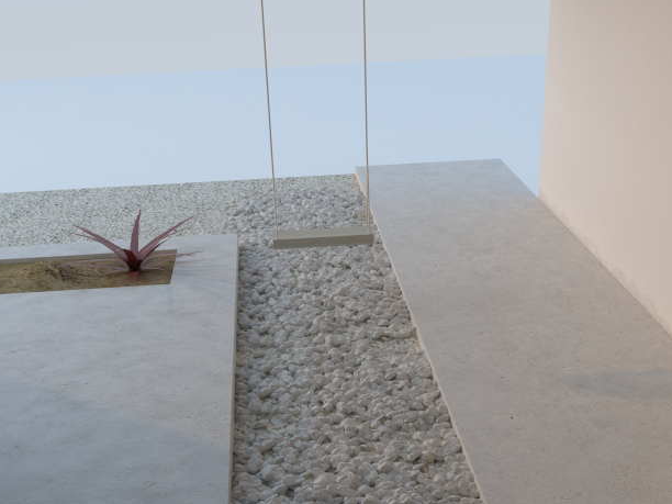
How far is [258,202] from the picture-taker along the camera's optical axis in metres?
6.52

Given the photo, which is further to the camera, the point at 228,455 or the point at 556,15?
the point at 556,15

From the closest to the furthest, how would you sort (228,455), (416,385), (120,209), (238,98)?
(228,455) < (416,385) < (120,209) < (238,98)

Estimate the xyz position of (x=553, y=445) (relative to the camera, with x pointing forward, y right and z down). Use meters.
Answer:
(3.39, 0.78, 0.68)

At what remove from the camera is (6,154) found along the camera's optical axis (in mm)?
11201

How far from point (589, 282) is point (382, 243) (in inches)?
50.7

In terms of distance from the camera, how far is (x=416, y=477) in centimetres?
329

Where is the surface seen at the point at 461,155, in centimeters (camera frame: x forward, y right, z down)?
(1039, 131, -99)

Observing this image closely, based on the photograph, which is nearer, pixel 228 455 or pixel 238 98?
pixel 228 455

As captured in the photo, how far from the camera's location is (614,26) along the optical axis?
4.90 m

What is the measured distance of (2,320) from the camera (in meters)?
4.53

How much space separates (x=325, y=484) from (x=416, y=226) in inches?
112

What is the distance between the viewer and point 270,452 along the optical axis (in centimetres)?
351

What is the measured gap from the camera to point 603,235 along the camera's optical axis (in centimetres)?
511

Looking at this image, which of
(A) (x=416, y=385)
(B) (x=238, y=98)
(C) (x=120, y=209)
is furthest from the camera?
(B) (x=238, y=98)

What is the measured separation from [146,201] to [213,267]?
1826mm

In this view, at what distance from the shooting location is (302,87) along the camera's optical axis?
14584mm

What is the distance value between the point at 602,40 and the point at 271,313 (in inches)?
84.8

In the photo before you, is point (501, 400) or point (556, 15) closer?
point (501, 400)

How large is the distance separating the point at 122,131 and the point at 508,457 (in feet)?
31.6

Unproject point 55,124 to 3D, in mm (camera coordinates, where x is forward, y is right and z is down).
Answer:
(12679, -3562, -1592)

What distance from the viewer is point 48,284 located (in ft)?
16.3

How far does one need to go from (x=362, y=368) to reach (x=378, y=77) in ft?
37.7
